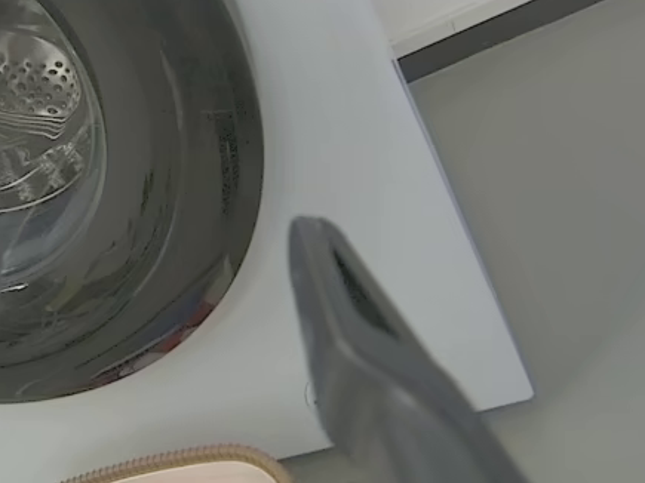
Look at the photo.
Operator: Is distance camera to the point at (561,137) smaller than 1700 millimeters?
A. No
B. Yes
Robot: B
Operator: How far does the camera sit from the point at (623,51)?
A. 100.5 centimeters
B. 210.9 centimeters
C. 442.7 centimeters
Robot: A
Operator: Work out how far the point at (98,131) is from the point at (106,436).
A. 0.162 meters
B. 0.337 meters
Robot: B
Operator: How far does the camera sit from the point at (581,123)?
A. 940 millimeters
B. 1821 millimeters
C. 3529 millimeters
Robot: A
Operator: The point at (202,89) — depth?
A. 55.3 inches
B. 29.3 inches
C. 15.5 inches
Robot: C
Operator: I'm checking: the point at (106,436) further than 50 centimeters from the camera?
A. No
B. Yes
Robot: B
